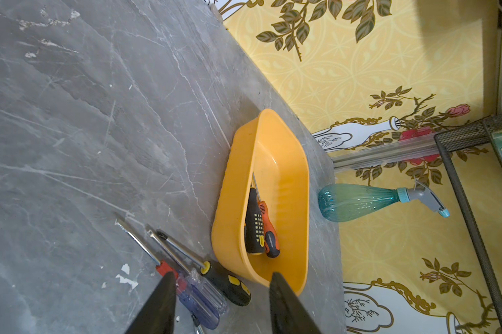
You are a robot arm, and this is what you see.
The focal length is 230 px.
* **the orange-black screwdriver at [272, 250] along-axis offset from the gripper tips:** 19.4 cm
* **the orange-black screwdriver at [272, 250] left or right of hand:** right
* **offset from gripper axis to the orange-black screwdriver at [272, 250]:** right: 8.4 cm; down: 19.7 cm
